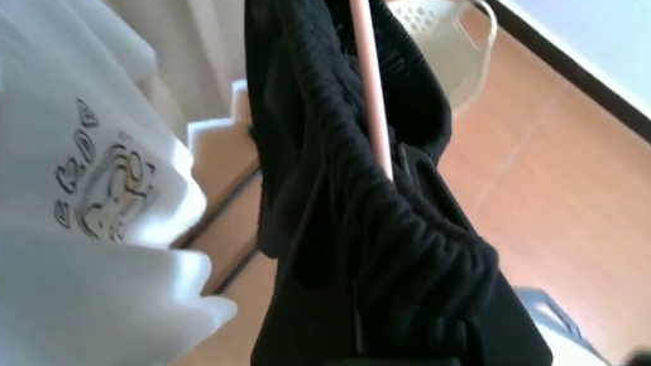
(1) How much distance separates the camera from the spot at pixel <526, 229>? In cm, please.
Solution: Around 132 centimetres.
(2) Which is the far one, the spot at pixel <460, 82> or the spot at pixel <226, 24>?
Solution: The spot at pixel <460, 82>.
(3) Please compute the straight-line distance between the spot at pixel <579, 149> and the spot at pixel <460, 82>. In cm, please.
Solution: Around 60 centimetres.
